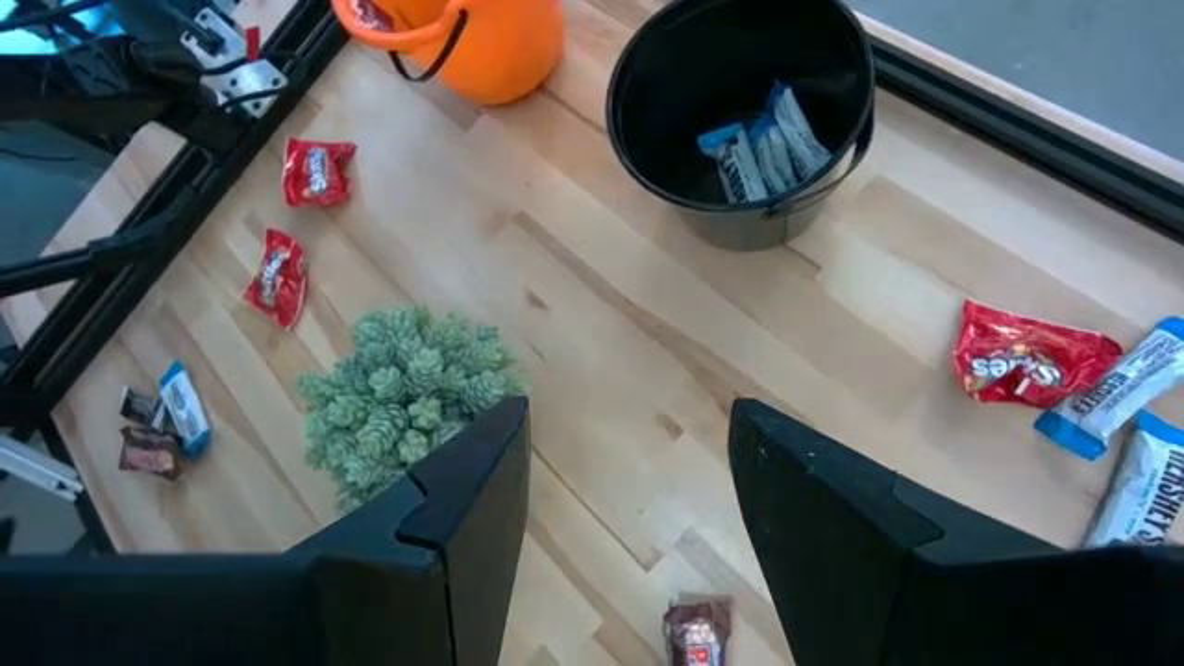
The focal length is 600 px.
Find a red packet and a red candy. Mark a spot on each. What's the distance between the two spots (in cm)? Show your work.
Red packet: pixel (278, 287), depth ≈ 55.0 cm
Red candy: pixel (1029, 361), depth ≈ 34.2 cm
Difference across the image ≈ 54.1 cm
Depth difference = 55.0 - 34.2 = 20.8 cm
Straight-line distance = sqrt(difference across the image^2 + depth difference^2) = sqrt(54.1^2 + 20.8^2) = 58.0 cm
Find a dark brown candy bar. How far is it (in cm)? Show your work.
Pixel: (696, 622)
Opposite edges: (665, 632), (729, 632)
Size in pixels = 729 - 665 = 64 px
Physical size ≈ 3.9 cm
Distance = focal length * physical size / size in pixels = 600 * 3.9 / 64 = 36.6 cm
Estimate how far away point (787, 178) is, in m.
0.41
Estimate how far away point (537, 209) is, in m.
0.49
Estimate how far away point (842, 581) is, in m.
0.07
